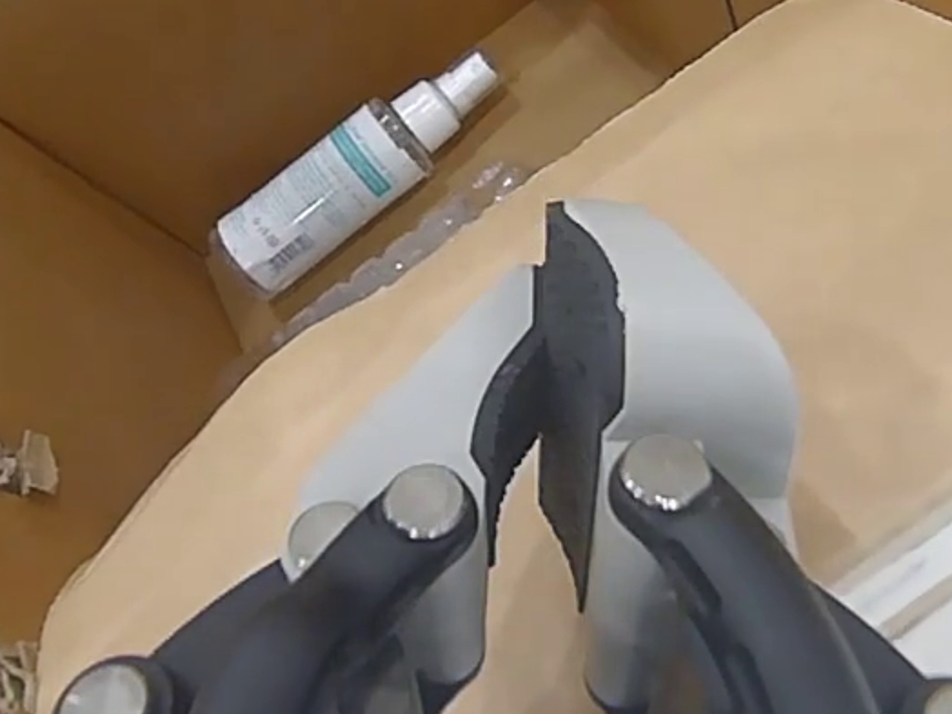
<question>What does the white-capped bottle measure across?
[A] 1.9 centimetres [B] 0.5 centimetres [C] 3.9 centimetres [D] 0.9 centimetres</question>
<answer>C</answer>
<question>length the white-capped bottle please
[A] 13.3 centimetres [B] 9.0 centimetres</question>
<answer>A</answer>
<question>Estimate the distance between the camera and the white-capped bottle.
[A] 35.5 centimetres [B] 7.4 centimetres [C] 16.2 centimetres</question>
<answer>A</answer>
